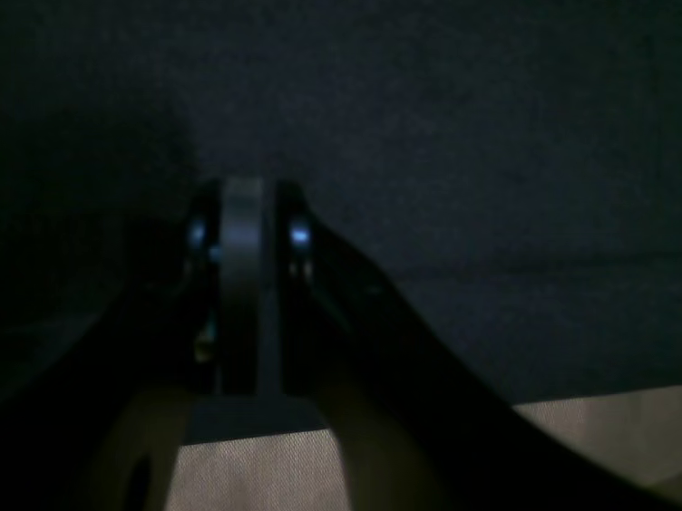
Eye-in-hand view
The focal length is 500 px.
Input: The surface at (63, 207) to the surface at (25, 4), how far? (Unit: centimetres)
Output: 5.4
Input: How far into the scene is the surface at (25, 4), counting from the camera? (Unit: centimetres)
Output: 11.8
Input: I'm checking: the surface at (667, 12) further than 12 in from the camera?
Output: no
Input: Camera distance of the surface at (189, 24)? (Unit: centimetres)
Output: 13.1
